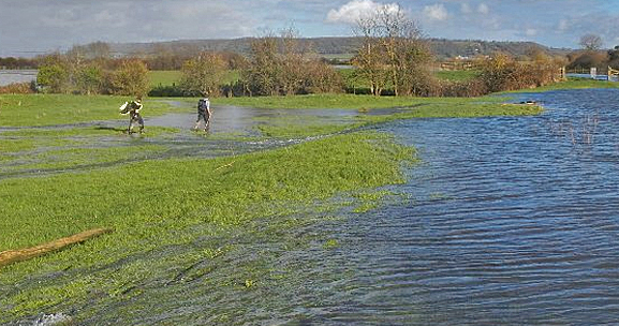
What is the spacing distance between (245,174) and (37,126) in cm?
3090

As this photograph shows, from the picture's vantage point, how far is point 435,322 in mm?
8710

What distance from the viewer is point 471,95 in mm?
77584

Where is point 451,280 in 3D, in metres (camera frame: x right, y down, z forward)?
(2.05, 1.70, 10.38)

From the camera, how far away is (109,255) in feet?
45.3

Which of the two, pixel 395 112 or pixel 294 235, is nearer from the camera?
pixel 294 235

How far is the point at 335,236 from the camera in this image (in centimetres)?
1376

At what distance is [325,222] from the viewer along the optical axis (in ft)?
49.5

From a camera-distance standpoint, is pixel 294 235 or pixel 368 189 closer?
pixel 294 235

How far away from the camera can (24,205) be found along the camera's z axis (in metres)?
19.1

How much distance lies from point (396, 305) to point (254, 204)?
8689 millimetres

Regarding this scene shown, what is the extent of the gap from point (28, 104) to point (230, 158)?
153 ft

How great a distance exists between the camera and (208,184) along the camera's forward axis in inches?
822

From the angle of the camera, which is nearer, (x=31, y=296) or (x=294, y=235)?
(x=31, y=296)

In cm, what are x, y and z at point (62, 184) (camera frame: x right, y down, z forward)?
(-772, 69, 2203)

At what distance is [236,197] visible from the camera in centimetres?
1845

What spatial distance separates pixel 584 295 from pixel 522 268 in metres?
1.41

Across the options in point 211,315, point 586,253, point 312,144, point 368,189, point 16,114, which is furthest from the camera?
point 16,114

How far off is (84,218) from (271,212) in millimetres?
4739

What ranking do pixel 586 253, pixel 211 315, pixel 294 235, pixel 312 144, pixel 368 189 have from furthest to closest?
pixel 312 144
pixel 368 189
pixel 294 235
pixel 586 253
pixel 211 315

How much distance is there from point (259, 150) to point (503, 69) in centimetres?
5415

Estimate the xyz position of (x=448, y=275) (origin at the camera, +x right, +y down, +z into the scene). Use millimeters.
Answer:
(2071, 1668, 10655)

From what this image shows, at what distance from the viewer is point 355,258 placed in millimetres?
11957
